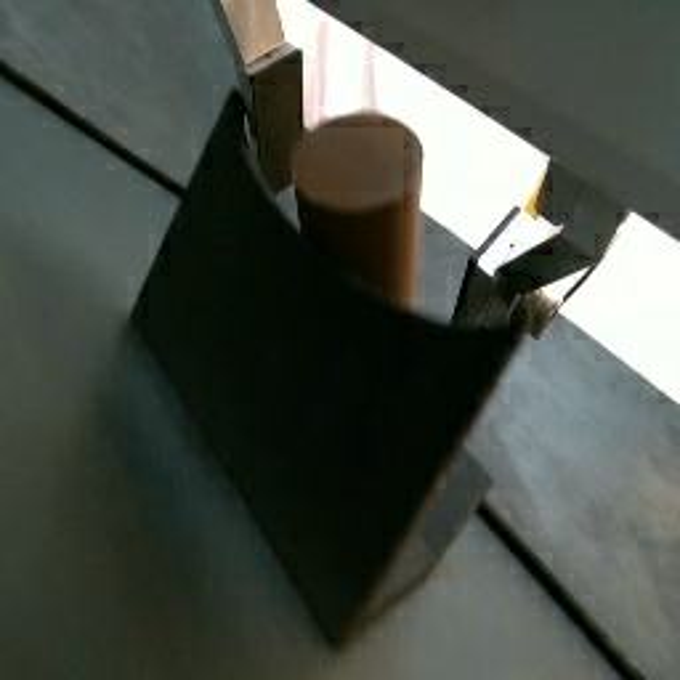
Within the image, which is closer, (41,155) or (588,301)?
(41,155)

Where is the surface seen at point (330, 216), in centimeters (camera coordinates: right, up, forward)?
(0.0, 2.7, 11.7)

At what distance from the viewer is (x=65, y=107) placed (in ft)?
1.09

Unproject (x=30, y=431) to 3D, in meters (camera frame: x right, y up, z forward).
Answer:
(-0.064, -0.014, 0.087)

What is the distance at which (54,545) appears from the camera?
0.07 m

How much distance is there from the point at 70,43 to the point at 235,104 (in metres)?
0.29

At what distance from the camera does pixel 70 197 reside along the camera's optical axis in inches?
8.26

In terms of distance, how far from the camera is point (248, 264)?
13.3cm

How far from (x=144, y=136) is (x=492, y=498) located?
1.266 ft

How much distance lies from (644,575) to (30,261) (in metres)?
0.36

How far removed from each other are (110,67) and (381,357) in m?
0.38

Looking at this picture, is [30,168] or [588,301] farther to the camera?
[588,301]

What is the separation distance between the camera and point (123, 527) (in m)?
0.09

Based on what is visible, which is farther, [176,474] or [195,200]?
[195,200]

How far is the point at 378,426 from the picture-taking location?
0.10 meters

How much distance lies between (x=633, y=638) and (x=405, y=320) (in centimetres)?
26.3

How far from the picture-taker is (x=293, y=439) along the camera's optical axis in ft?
0.38

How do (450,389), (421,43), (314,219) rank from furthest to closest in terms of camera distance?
(314,219)
(450,389)
(421,43)

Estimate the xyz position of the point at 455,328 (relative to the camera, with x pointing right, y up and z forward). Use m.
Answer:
(0.029, 0.003, 0.099)

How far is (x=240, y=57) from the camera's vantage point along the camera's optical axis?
0.417 ft

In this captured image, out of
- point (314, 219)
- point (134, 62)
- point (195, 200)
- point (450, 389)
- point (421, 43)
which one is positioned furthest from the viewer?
point (134, 62)

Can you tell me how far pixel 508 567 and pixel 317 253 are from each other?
0.21 meters

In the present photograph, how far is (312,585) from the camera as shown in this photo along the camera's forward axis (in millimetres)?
107
